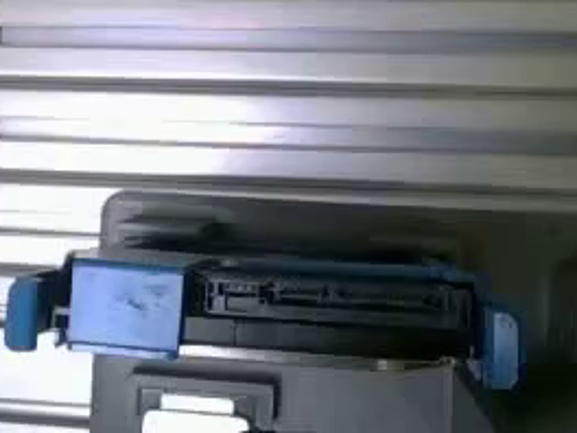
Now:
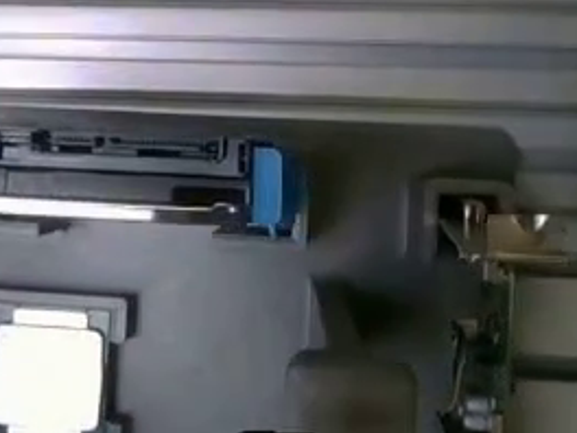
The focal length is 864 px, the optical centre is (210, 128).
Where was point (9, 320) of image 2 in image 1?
[157, 405]
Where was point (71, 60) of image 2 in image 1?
[210, 146]
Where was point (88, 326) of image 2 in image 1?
[235, 412]
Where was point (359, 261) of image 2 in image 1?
hidden
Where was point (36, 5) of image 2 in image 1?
[175, 92]
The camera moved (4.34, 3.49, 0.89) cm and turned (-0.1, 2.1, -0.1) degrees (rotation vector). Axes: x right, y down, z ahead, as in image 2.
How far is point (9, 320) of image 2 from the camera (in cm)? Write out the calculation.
In image 1: (157, 405)
Lens distortion: small
With the camera's turn undone = (157, 405) rotated by (0.1, -2.1, 0.1) degrees = (125, 404)
Disparity in x = 125 - 9 = 116 px
Pixels from centre = 125 - 210 = -85 px
Depth = (focal length * move right - pixels from centre * move ahead) / disparity = (864 * 4.34 - (-85) * 0.89) / 116 = (3749.76 - (-75.65)) / 116 = 3825.41 / 116 = 33.0 cm
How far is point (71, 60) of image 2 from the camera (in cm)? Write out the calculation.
In image 1: (210, 146)
Lens distortion: small
With the camera's turn undone = (210, 146) rotated by (0.1, -2.1, 0.1) degrees = (178, 144)
Disparity in x = 178 - 71 = 107 px
Pixels from centre = 178 - 210 = -32 px
Depth = (focal length * move right - pixels from centre * move ahead) / disparity = (864 * 4.34 - (-32) * 0.89) / 107 = (3749.76 - (-28.48)) / 107 = 3778.24 / 107 = 35.3 cm
